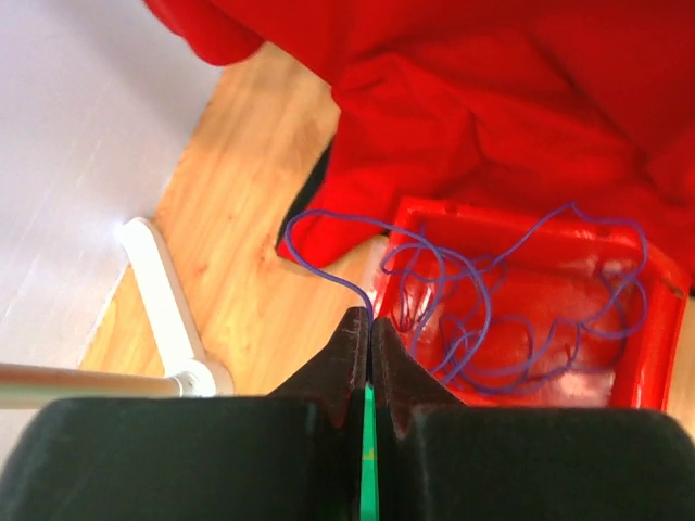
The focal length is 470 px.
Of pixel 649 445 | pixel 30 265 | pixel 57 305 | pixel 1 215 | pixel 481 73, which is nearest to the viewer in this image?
pixel 649 445

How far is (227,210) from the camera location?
0.459 m

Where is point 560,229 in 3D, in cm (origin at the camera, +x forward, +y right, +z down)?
(26.5, 12.3, -1.8)

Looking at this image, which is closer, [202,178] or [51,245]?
[51,245]

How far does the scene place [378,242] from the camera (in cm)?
38.9

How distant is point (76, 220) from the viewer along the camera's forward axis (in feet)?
1.402

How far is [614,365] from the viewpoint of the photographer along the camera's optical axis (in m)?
0.295

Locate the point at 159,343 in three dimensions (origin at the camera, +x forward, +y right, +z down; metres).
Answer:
(0.413, -0.163, 0.072)

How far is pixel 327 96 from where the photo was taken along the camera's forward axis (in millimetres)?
460

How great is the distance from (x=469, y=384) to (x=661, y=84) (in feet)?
0.723

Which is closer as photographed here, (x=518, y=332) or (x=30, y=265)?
(x=518, y=332)

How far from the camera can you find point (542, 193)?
0.339 meters

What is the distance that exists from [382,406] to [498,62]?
34.6 centimetres

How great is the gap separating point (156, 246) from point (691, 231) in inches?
16.95

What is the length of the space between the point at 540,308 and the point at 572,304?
0.86 inches

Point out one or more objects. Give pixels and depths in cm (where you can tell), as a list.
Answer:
- red fleece garment (556,109): 32.0 cm
- wooden table (230,195): 46.4 cm
- thin purple wire strand (491,315)
- red plastic bin (665,320): 26.3 cm

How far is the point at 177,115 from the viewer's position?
489 millimetres

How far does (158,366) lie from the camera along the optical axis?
1.413 feet
